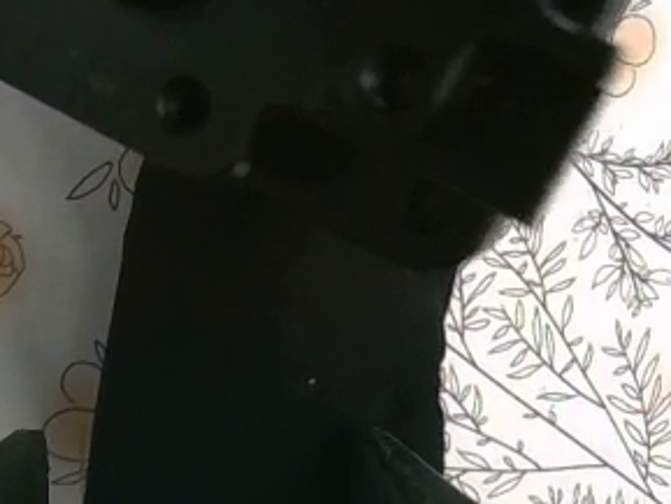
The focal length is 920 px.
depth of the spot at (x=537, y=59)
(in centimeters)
Approx. 5.3 cm
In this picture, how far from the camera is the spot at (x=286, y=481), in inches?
Approx. 6.1 in
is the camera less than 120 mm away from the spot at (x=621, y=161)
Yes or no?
No
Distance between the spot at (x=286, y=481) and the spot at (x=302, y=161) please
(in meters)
Approx. 0.098 m
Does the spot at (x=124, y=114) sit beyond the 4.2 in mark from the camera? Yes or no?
No
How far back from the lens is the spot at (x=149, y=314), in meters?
Approx. 0.147 m
